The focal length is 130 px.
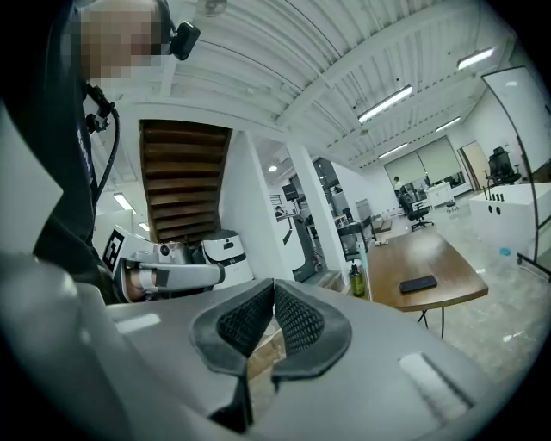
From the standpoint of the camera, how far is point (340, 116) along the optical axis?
2.066m

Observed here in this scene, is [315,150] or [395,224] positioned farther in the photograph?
[395,224]

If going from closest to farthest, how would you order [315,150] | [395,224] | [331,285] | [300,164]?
[331,285] → [300,164] → [315,150] → [395,224]

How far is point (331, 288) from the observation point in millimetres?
1490

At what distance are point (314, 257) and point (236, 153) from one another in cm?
211.3

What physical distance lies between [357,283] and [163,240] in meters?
3.017

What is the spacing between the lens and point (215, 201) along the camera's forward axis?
2389mm

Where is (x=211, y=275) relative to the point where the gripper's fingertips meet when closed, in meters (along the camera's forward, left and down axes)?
(0.023, 0.066, 0.014)

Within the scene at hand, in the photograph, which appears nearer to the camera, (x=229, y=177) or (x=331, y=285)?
(x=331, y=285)

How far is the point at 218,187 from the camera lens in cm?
218.8

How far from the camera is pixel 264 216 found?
1565mm

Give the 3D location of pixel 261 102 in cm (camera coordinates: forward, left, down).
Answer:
(151.0, 21.5, -160.6)

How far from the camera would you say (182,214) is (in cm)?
202.8

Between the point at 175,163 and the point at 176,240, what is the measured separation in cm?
153.7

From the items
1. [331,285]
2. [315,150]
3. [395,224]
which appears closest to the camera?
[331,285]

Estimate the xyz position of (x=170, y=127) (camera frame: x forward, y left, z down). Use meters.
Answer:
(1.186, 1.353, -1.126)

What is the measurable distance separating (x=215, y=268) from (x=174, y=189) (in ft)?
7.493

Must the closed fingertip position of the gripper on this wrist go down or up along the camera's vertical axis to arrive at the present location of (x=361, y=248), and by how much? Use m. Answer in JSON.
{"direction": "down", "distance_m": 0.074}

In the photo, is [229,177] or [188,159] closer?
[188,159]

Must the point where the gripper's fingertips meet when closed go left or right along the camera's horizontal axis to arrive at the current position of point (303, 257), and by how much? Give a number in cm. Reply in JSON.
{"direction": "right", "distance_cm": 42.0}

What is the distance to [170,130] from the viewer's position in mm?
1188

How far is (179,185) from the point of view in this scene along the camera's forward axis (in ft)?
5.612

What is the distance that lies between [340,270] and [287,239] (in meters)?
0.944

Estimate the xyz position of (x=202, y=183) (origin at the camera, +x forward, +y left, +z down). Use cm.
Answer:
(195.4, 121.7, -53.7)

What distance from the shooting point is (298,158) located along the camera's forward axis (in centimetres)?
208.0

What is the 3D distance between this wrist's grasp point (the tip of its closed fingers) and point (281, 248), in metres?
1.399

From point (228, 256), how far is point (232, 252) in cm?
8.2
